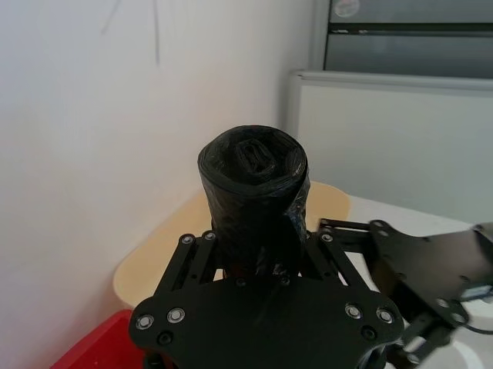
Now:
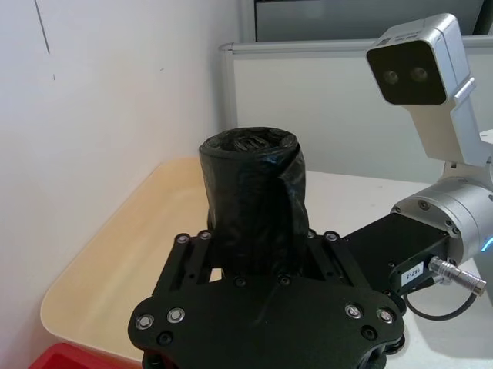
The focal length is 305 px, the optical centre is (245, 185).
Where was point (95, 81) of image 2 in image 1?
[185, 92]
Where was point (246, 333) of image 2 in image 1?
on the gripper
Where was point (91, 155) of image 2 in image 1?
[171, 155]
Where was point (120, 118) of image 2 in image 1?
[198, 126]
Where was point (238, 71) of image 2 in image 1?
[304, 96]
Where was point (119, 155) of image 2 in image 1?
[191, 158]
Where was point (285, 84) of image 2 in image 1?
[348, 112]
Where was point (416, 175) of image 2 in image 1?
[479, 219]
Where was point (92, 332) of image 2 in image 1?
hidden
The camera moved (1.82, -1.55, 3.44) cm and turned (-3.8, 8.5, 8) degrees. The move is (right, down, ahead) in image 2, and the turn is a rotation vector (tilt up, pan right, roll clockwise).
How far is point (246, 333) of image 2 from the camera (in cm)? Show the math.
Match in image 1: it moves with the camera, so can't triangulate
Depth by eye ≈ 10.6 cm
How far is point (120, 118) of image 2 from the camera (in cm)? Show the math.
Match in image 1: (198, 126)
Lens distortion: small
Corrected for the turn = (198, 126) rotated by (3.8, -8.5, -8) degrees = (140, 113)
Disparity in x = 140 − 120 = 20 px
Pixels from centre = 140 − 245 = -105 px
Depth = (focal length × move right − pixels from centre × move ahead) / disparity = (305 × 1.82 − (-105) × 3.44) / 20 = (555.1 − (-361.2)) / 20 = 916.3 / 20 = 45.8 cm
